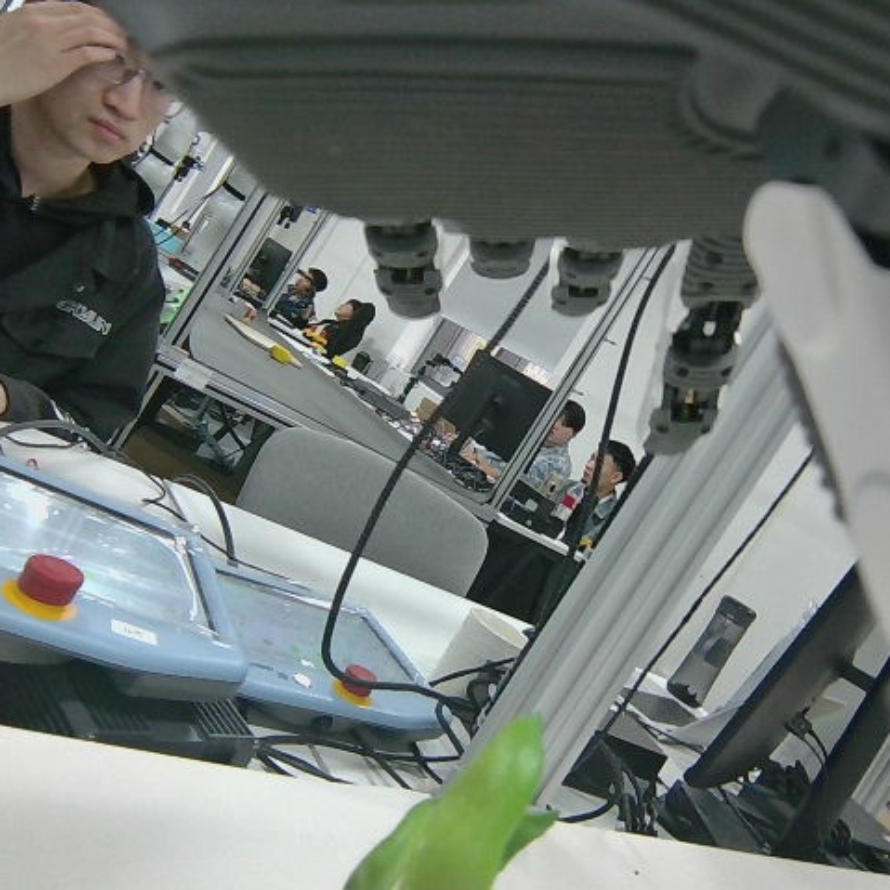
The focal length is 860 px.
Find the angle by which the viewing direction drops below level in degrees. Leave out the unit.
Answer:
7
